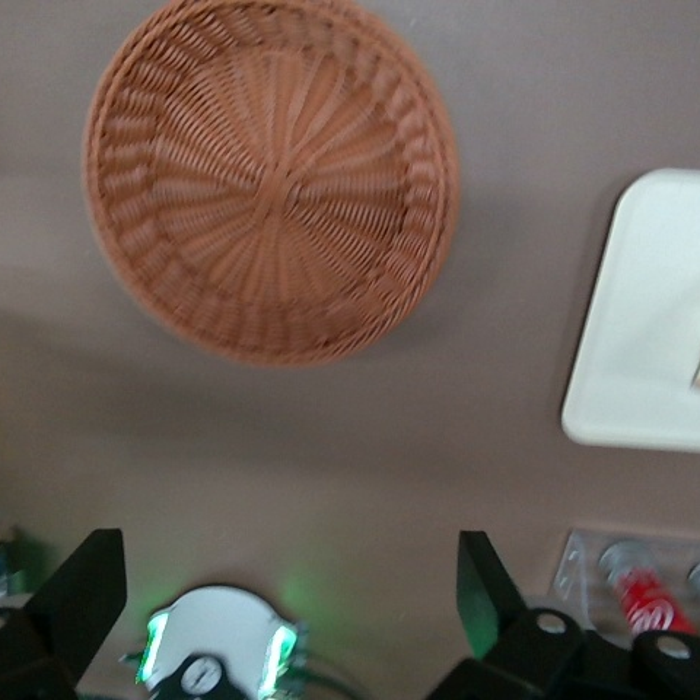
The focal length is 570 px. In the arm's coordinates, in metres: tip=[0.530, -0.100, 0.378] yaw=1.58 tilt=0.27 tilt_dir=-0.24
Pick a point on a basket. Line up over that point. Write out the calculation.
Basket: pixel (270, 153)
Where the gripper would land: (348, 245)
Offset right in the picture ≈ -0.064 m
Offset up in the picture ≈ 0.077 m
Picture right, in the arm's axes = (cos(yaw), sin(yaw)) = (cos(1.58), sin(1.58)) = (-0.009, 1.000)
Picture up, in the arm's axes = (-sin(yaw), cos(yaw)) = (-1.000, -0.009)
Move = offset right * picture right + offset up * picture up = -0.064 * (-0.009, 1.000) + 0.077 * (-1.000, -0.009) = (-0.076, -0.065) m
Target = tip + move = (0.530, -0.100) + (-0.076, -0.065) = (0.454, -0.165) m
Distance to move = sqrt((-0.076)^2 + (-0.065)^2) = 0.100 m
Lined up before the move (within 0.02 m)? 0.100 >= 0.02, so no
